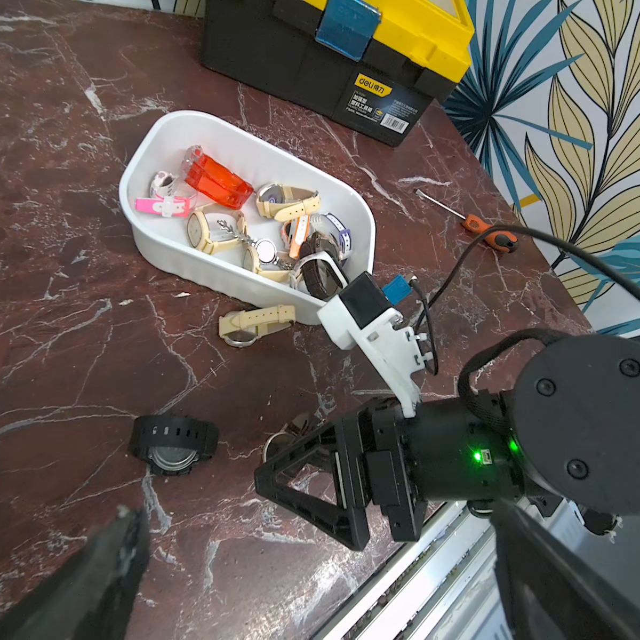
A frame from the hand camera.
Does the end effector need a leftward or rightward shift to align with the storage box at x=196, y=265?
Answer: Left, no doubt.
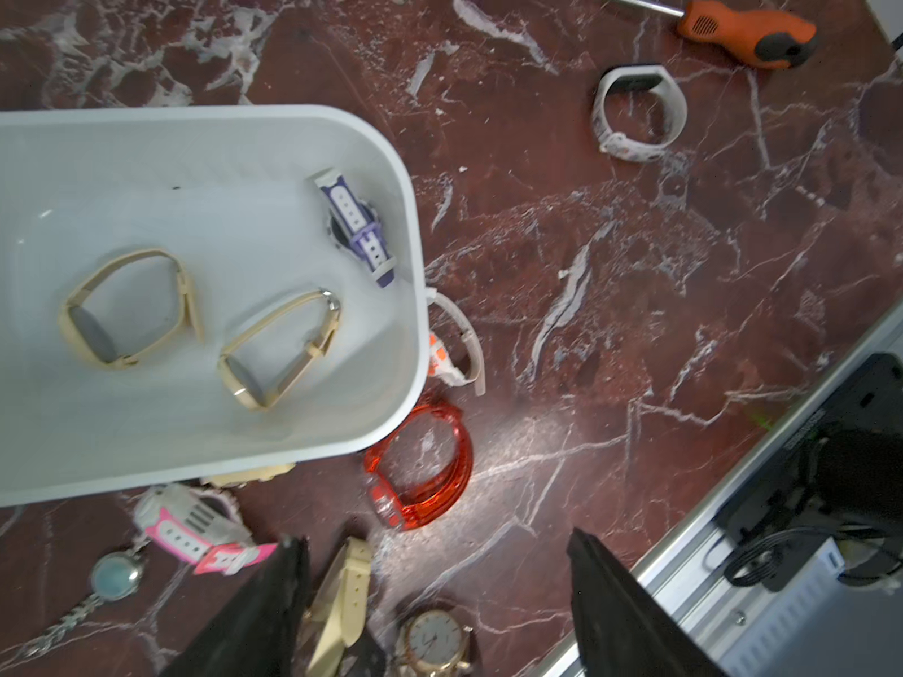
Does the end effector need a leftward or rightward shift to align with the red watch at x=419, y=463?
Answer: Left, no doubt.
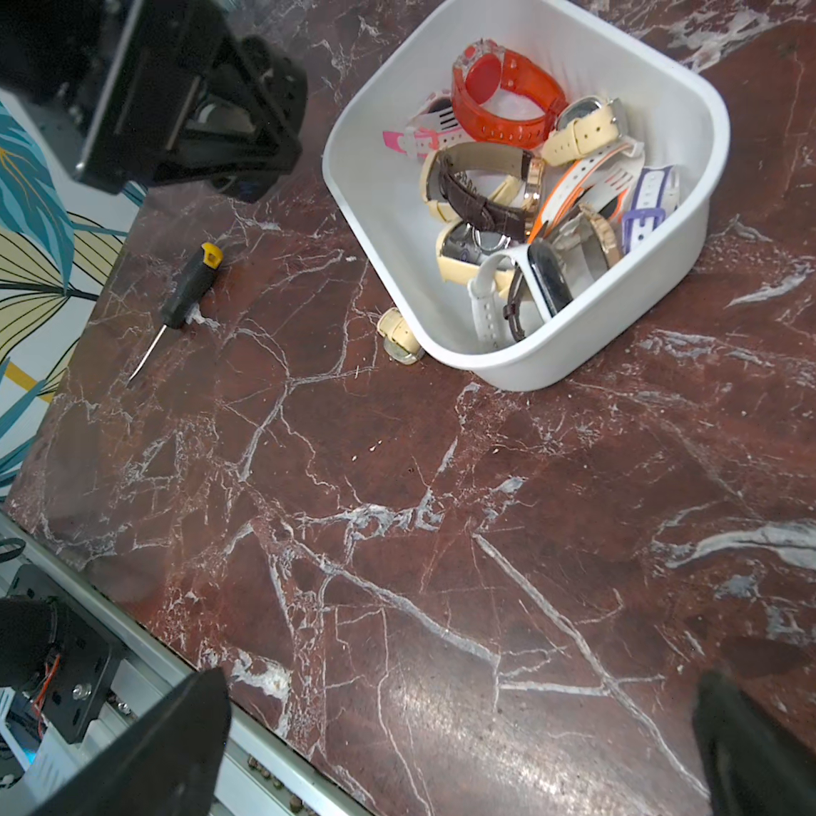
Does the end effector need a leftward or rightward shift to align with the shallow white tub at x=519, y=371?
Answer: Right, no doubt.
